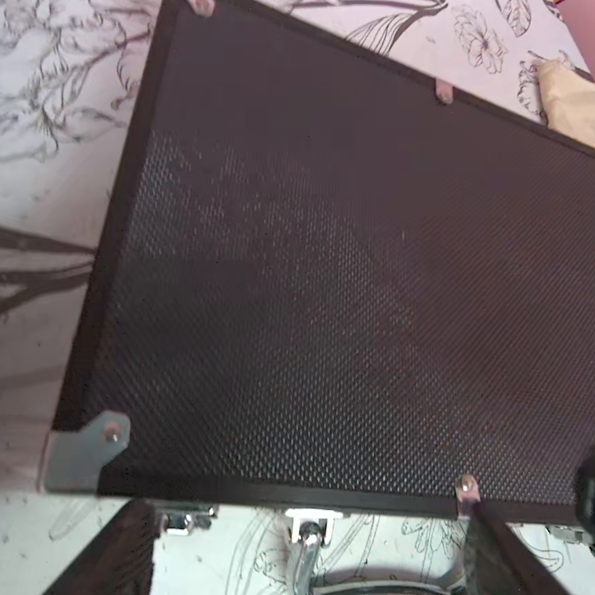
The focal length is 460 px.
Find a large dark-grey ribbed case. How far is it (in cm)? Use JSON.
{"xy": [370, 308], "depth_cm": 18.6}
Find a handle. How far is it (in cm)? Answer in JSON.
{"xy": [384, 594], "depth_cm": 21.1}
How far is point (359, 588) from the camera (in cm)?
20.8
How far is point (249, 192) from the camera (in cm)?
18.0
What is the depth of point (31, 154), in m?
0.212
